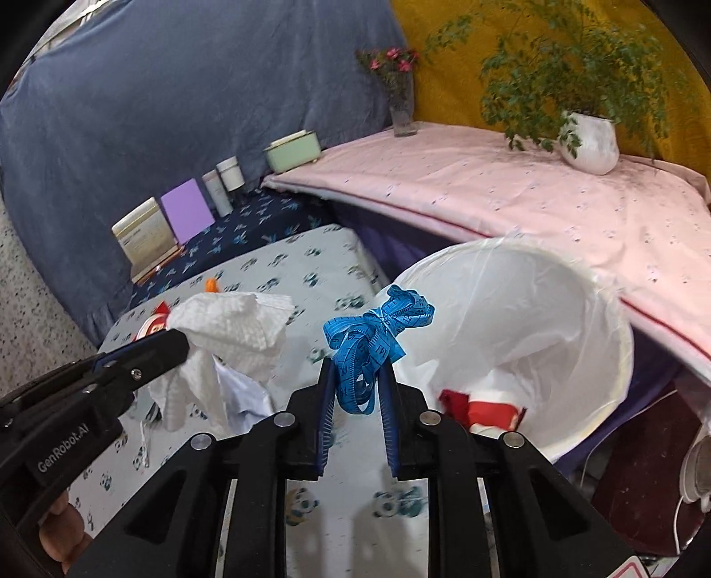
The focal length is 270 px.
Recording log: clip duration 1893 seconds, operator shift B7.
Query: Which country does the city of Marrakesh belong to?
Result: Morocco
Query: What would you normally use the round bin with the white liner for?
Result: Holding rubbish
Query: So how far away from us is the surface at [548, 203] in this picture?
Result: 33.7 cm
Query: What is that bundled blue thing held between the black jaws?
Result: It is a blue measuring tape tied up in a bundle.
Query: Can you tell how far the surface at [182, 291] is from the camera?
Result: 49.8 cm
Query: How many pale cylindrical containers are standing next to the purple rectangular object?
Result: There are two pale cylindrical containers.
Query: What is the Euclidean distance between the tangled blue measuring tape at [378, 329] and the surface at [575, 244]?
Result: 29.1 cm
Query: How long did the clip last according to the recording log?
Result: The clip lasted 1893 seconds.
